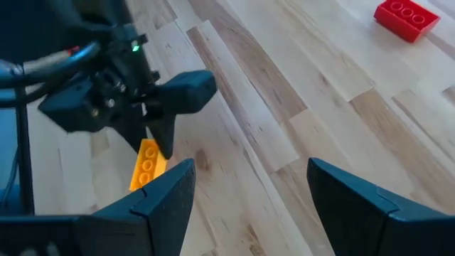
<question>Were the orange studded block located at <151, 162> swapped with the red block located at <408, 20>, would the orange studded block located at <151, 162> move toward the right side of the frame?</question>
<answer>Yes</answer>
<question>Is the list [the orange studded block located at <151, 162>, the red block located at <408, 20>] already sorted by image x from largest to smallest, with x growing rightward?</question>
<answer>No</answer>
